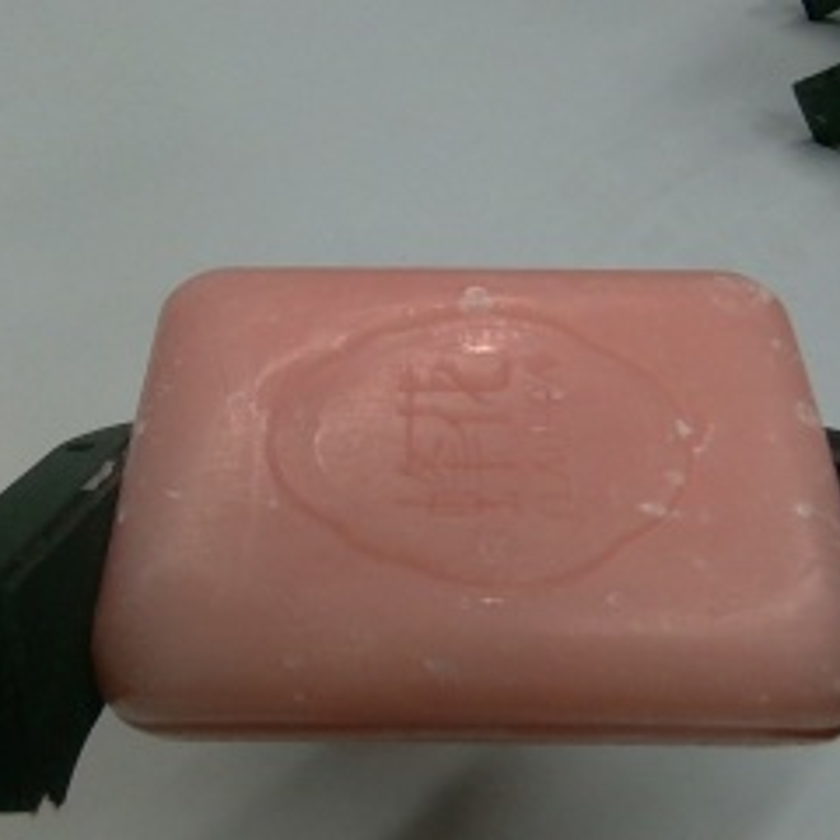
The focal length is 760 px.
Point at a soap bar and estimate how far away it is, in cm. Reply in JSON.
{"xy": [481, 530], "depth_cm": 6.7}
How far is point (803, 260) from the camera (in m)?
0.207
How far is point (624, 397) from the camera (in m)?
0.074
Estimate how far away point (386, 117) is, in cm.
24.0
